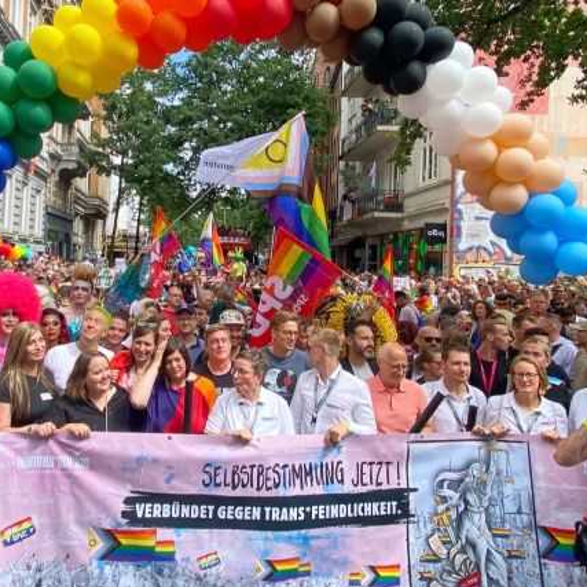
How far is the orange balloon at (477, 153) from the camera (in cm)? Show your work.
Opposite edges: (457, 155), (497, 155)
True span ~ 32.6 cm
Span in pixels = 497 - 457 = 40 px
Focal length ~ 730 px
Depth = focal length * true span / span in pixels = 730 * 32.6 / 40 = 595.0 cm
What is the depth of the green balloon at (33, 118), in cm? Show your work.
Opposite edges: (14, 116), (52, 116)
True span ~ 32.2 cm
Span in pixels = 52 - 14 = 38 px
Depth = focal length * true span / span in pixels = 730 * 32.2 / 38 = 618.6 cm
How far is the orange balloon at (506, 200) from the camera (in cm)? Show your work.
Opposite edges: (487, 198), (528, 198)
True span ~ 33.5 cm
Span in pixels = 528 - 487 = 41 px
Depth = focal length * true span / span in pixels = 730 * 33.5 / 41 = 596.5 cm
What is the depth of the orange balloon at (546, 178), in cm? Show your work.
Opposite edges: (524, 180), (564, 180)
True span ~ 31.9 cm
Span in pixels = 564 - 524 = 40 px
Depth = focal length * true span / span in pixels = 730 * 31.9 / 40 = 582.2 cm
